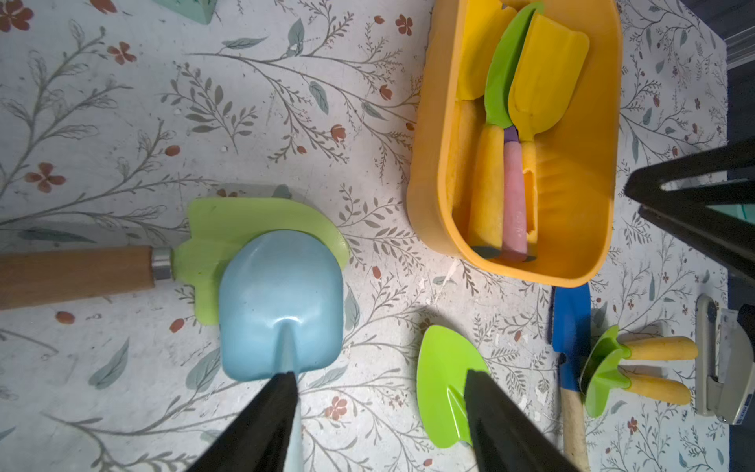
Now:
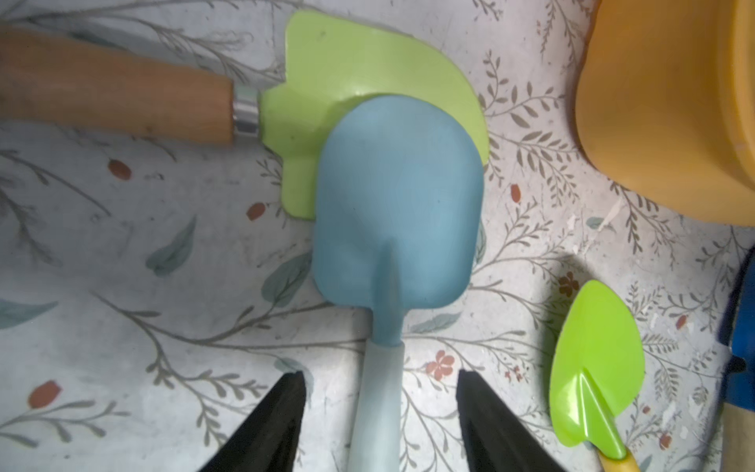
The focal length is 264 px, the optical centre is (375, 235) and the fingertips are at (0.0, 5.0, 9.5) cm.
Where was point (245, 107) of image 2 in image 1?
[160, 263]
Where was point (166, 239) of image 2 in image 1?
[105, 360]
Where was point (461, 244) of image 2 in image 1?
[333, 318]
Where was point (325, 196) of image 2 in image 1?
[227, 306]
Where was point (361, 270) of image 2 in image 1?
[262, 351]
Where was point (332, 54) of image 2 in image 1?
[224, 216]
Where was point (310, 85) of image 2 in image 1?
[210, 237]
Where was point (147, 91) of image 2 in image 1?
[88, 274]
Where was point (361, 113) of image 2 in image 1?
[250, 247]
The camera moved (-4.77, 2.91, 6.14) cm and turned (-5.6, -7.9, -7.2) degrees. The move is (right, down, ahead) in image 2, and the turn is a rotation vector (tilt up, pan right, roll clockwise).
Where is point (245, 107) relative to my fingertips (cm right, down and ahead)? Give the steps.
Match in image 1: (160, 263)
Lens distortion: small, but non-square pixels can throw off triangulation
Depth by eye ≈ 9.2 cm
Right of the camera ≈ -4.5 cm
Down from the camera ≈ -4.2 cm
Offset = (right, down, depth) − fingertips = (-4.5, -4.2, 9.2) − (0.0, 5.0, 9.5) = (-4.5, -9.2, -0.3) cm
Between the fingers? no
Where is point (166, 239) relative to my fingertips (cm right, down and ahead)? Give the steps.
Match in image 1: (105, 360)
Lens distortion: small, but non-square pixels can throw off triangulation
Depth by eye ≈ 10.4 cm
Right of the camera = (x − centre x) × depth ÷ focal length = (166 − 375) × 10.4 ÷ 264 = -8.2 cm
Down from the camera = (y − centre y) × depth ÷ focal length = (239 − 235) × 10.4 ÷ 264 = 0.2 cm
Offset = (right, down, depth) − fingertips = (-8.2, 0.2, 10.4) − (0.0, 5.0, 9.5) = (-8.2, -4.8, 0.9) cm
Between the fingers? no
